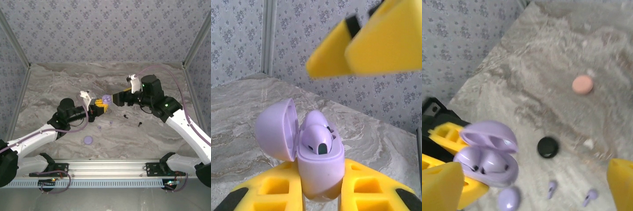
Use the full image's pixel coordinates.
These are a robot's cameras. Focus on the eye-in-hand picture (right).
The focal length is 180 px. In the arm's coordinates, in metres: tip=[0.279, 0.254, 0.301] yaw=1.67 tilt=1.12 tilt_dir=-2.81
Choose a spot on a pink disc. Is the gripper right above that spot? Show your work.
Pink disc: pixel (582, 84)
Where the gripper would land: (610, 208)
Gap right in the image ≈ 0.004 m
Gap up in the image ≈ 0.253 m
Image right, in the arm's axes = (cos(yaw), sin(yaw)) = (cos(1.67), sin(1.67)) = (-0.099, 0.995)
Image up, in the arm's axes = (-sin(yaw), cos(yaw)) = (-0.995, -0.099)
Move = gap right × image right + gap up × image up = 0.004 × (-0.099, 0.995) + 0.253 × (-0.995, -0.099) = (-0.252, -0.021) m
Goal = tip + move = (0.279, 0.254) + (-0.252, -0.021) = (0.027, 0.233) m
Length of the move = √((-0.252)² + (-0.021)²) = 0.253 m
Lined up (within 0.02 m)? 0.253 ≥ 0.02, so no
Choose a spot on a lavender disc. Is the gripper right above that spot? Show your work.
Lavender disc: pixel (508, 199)
Where the gripper would land: (610, 208)
Gap right in the image ≈ -0.198 m
Gap up in the image ≈ 0.027 m
Image right, in the arm's axes = (cos(yaw), sin(yaw)) = (cos(1.67), sin(1.67)) = (-0.099, 0.995)
Image up, in the arm's axes = (-sin(yaw), cos(yaw)) = (-0.995, -0.099)
Move = gap right × image right + gap up × image up = -0.198 × (-0.099, 0.995) + 0.027 × (-0.995, -0.099) = (-0.007, -0.200) m
Goal = tip + move = (0.279, 0.254) + (-0.007, -0.200) = (0.272, 0.054) m
Length of the move = √((-0.007)² + (-0.200)²) = 0.200 m
Lined up (within 0.02 m)? 0.200 ≥ 0.02, so no
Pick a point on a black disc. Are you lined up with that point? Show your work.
Black disc: pixel (547, 147)
Where the gripper would land: (610, 208)
Gap right in the image ≈ -0.097 m
Gap up in the image ≈ 0.119 m
Image right, in the arm's axes = (cos(yaw), sin(yaw)) = (cos(1.67), sin(1.67)) = (-0.099, 0.995)
Image up, in the arm's axes = (-sin(yaw), cos(yaw)) = (-0.995, -0.099)
Move = gap right × image right + gap up × image up = -0.097 × (-0.099, 0.995) + 0.119 × (-0.995, -0.099) = (-0.109, -0.108) m
Goal = tip + move = (0.279, 0.254) + (-0.109, -0.108) = (0.170, 0.146) m
Length of the move = √((-0.109)² + (-0.108)²) = 0.153 m
Lined up (within 0.02 m)? 0.153 ≥ 0.02, so no
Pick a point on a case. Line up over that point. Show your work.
Case: pixel (500, 177)
Where the gripper would land: (610, 208)
Gap right in the image ≈ -0.037 m
Gap up in the image ≈ 0.004 m
Image right, in the arm's axes = (cos(yaw), sin(yaw)) = (cos(1.67), sin(1.67)) = (-0.099, 0.995)
Image up, in the arm's axes = (-sin(yaw), cos(yaw)) = (-0.995, -0.099)
Move = gap right × image right + gap up × image up = -0.037 × (-0.099, 0.995) + 0.004 × (-0.995, -0.099) = (0.000, -0.037) m
Goal = tip + move = (0.279, 0.254) + (0.000, -0.037) = (0.279, 0.217) m
Length of the move = √(0.000² + (-0.037)²) = 0.037 m
Lined up to begin with (within 0.02 m)? 0.037 ≥ 0.02, so no
